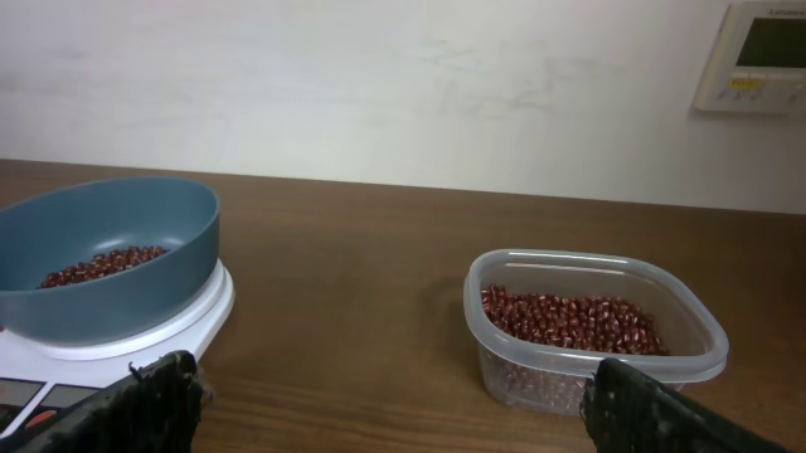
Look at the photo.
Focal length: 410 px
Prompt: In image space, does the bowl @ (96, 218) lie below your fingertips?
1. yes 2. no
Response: 2. no

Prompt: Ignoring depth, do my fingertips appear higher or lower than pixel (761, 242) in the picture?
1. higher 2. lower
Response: 2. lower

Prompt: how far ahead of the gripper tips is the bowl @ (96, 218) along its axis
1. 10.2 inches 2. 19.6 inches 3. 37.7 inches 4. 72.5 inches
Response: 1. 10.2 inches

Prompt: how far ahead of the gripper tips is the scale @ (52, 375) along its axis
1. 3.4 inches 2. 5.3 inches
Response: 2. 5.3 inches

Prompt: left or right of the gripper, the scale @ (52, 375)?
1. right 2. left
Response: 2. left

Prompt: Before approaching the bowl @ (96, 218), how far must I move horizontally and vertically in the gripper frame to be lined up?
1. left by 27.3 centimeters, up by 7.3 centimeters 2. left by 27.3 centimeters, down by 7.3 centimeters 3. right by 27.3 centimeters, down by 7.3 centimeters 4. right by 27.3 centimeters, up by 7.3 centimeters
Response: 2. left by 27.3 centimeters, down by 7.3 centimeters

